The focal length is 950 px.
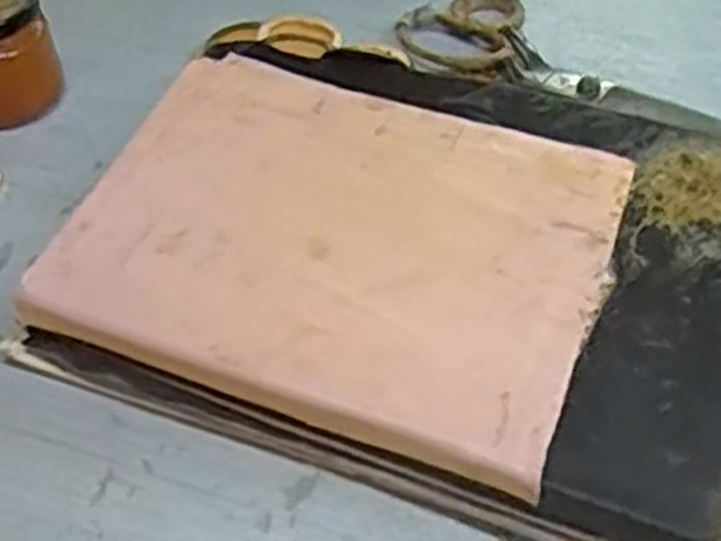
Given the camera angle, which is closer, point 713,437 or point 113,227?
point 713,437

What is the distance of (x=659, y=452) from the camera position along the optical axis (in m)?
0.330

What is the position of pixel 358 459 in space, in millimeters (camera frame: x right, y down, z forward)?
(-1, 71, 359)

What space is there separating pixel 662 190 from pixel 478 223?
0.270ft

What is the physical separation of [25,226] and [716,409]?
0.325 meters

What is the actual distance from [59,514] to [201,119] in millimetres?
189

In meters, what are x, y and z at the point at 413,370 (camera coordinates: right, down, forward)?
(0.019, 0.037, 0.350)

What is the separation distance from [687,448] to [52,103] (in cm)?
37.9

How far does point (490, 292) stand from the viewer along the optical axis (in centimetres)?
37.3

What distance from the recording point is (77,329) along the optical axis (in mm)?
386

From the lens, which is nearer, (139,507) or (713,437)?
(713,437)

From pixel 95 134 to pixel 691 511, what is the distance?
35.1 centimetres

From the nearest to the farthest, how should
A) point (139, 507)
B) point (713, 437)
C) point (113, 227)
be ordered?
point (713, 437) < point (139, 507) < point (113, 227)

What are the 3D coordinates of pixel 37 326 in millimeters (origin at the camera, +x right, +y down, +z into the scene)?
(-135, 23, 397)

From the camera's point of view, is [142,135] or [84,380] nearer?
[84,380]

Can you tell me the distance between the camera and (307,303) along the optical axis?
378mm

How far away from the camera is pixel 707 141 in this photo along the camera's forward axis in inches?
16.78

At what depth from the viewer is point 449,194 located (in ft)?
1.345

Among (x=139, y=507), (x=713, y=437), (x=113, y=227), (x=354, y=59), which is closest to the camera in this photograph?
(x=713, y=437)

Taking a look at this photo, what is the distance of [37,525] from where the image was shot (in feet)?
1.199

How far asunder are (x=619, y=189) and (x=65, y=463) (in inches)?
10.10

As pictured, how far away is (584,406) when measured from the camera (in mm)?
342

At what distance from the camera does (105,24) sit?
1.952 ft
